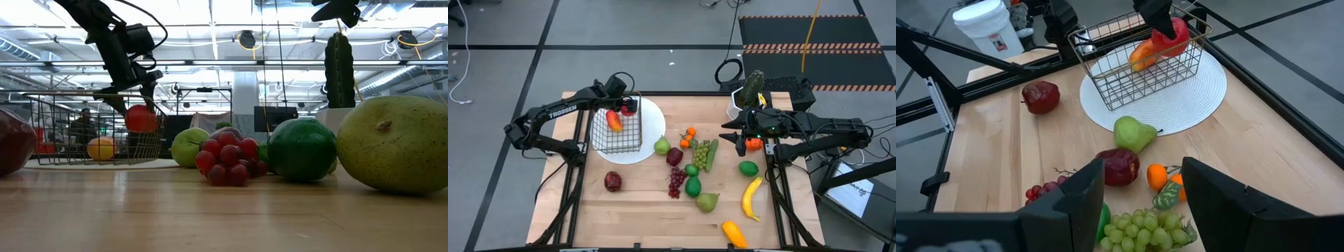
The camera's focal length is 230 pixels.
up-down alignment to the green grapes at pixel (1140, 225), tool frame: 184 millimeters down
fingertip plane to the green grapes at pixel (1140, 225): 152 millimeters
